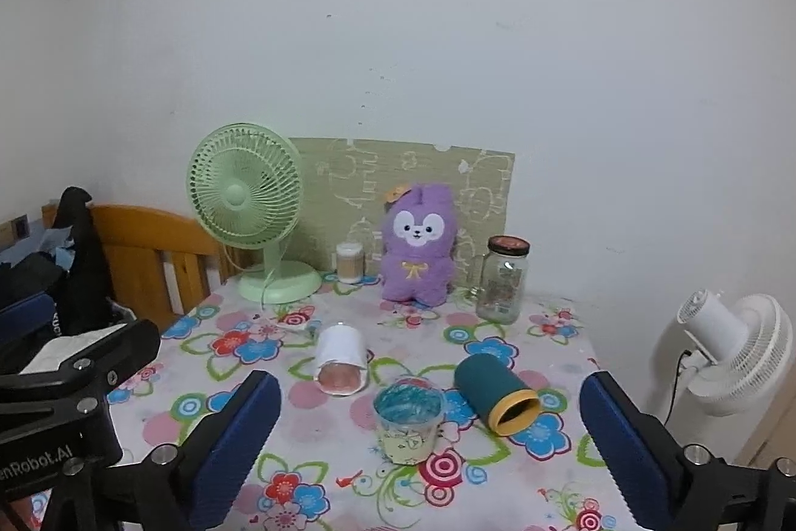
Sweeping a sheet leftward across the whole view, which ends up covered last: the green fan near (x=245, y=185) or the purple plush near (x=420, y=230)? the green fan
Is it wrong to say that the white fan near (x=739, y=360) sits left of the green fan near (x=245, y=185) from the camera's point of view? yes
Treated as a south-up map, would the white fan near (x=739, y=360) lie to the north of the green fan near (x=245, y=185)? yes
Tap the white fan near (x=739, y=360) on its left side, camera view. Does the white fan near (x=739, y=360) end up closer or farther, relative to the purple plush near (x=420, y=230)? farther
